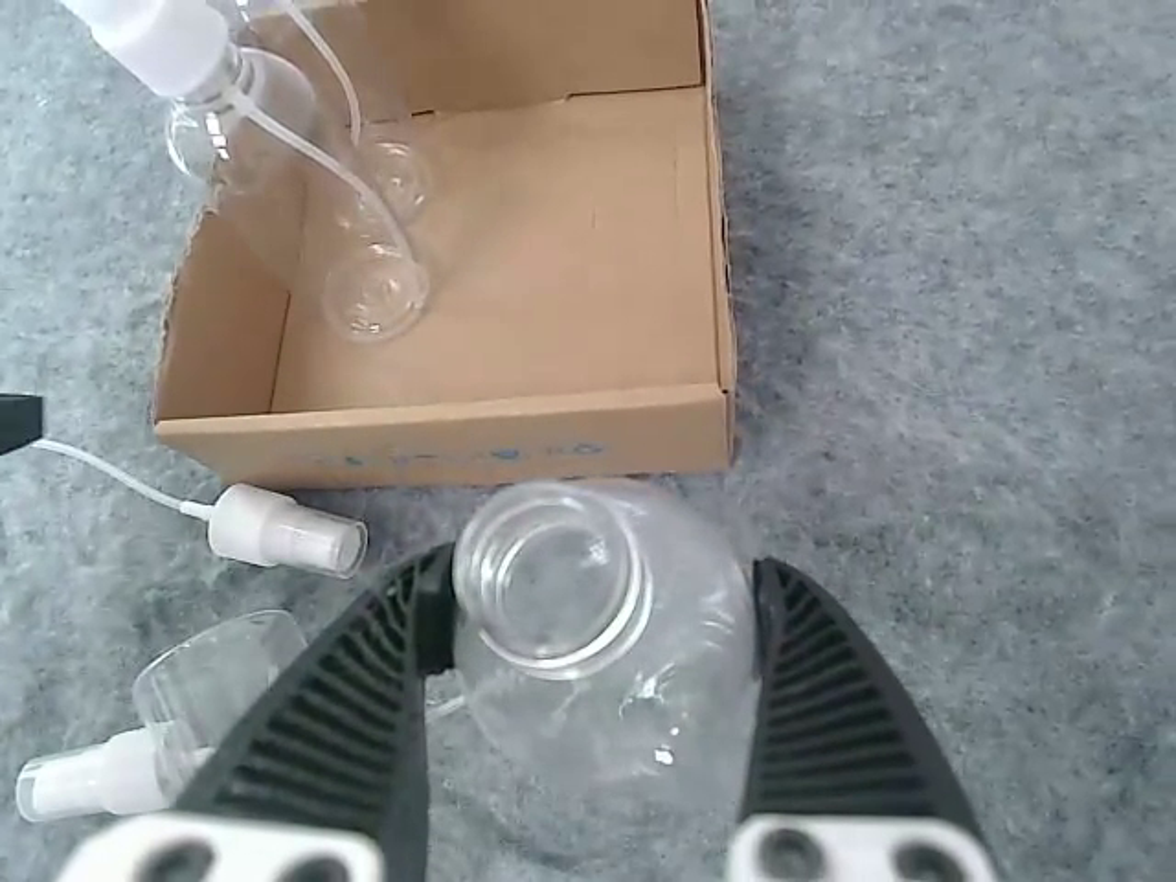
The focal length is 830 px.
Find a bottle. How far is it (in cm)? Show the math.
Position in the image: (607, 642)
Endpoints: (456, 643), (754, 643)
Apparent size = 754 - 456 = 298 px
Physical size ≈ 4.5 cm
Depth = focal length × physical size / apparent size = 830 × 4.5 / 298 = 12.5 cm
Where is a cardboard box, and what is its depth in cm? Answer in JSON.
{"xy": [570, 353], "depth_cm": 34.8}
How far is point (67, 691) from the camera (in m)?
0.329
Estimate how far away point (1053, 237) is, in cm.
33.6
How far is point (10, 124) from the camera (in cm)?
47.7
